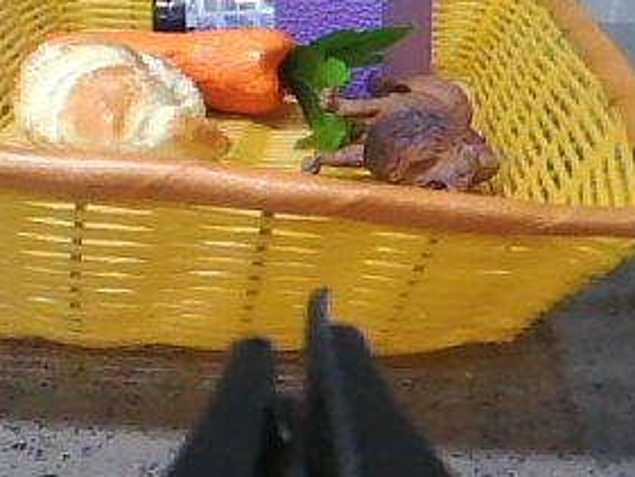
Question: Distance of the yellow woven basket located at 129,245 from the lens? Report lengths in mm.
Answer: approximately 274 mm

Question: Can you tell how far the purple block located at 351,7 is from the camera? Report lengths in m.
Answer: approximately 0.514 m

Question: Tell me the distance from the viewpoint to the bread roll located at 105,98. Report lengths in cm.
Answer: approximately 41.9 cm

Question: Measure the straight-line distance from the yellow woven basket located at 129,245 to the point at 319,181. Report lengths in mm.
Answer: approximately 51 mm

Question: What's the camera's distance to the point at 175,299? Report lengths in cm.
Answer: approximately 29.0 cm

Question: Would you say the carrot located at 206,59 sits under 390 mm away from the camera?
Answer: no

